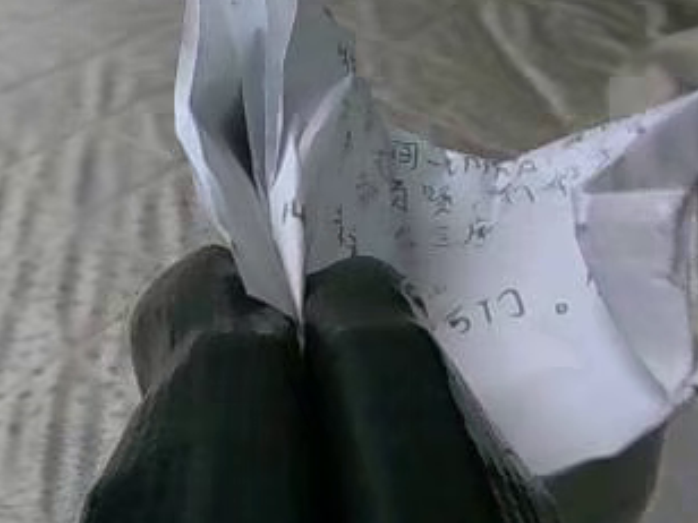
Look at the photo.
Prompt: How distant is the crumpled paper at pixel (483, 245) from point (121, 143) (centimetres)?
Response: approx. 62.2 cm

Prompt: What's the z-distance of the crumpled paper at pixel (483, 245) from the camera (centimetres)?
Response: approx. 13.0 cm

Prompt: Depth estimate for point (418, 333), please. Give it in centimetres.
Response: approx. 7.7 cm

Prompt: Is it point (121, 143) or point (642, 433) that's farther from the camera?
Response: point (121, 143)

Prompt: Can you measure point (669, 150) to point (662, 297) (centimetres)?
Response: approx. 2.1 cm

Prompt: Range to point (461, 57) (centimetres)?
Response: approx. 84.9 cm

Prompt: Say how far point (642, 433) is from point (461, 57). Give it in centimetres.
Response: approx. 76.0 cm

